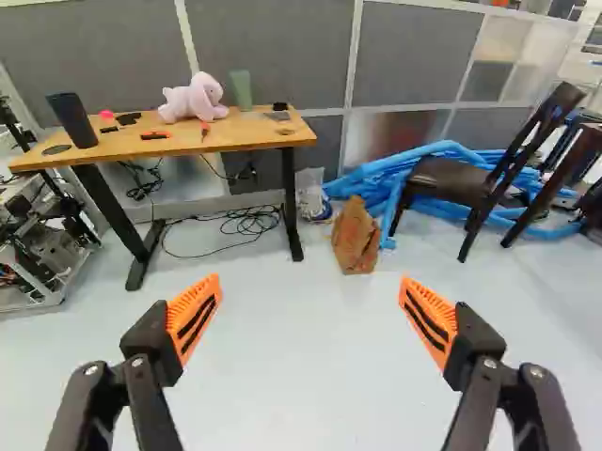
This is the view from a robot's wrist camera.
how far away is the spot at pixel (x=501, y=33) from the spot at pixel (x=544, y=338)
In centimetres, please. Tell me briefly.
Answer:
Somewhere around 181 cm.
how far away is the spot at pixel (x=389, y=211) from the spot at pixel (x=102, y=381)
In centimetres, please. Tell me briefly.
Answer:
Somewhere around 152 cm.
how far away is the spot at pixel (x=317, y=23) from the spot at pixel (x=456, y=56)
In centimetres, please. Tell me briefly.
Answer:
Somewhere around 94 cm.
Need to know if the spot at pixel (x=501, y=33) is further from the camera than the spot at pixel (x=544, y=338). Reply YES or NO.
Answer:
YES
